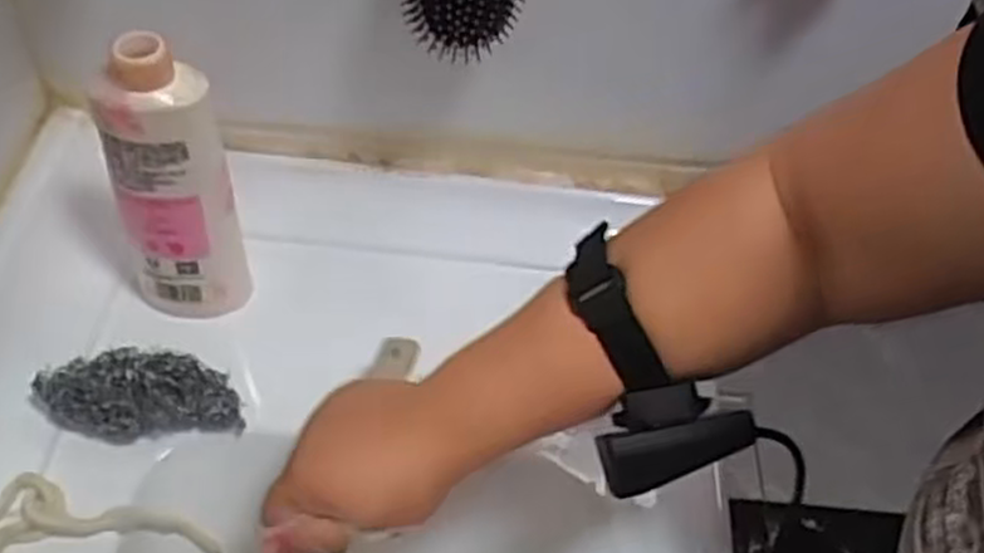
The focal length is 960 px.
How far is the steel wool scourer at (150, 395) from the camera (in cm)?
56.2
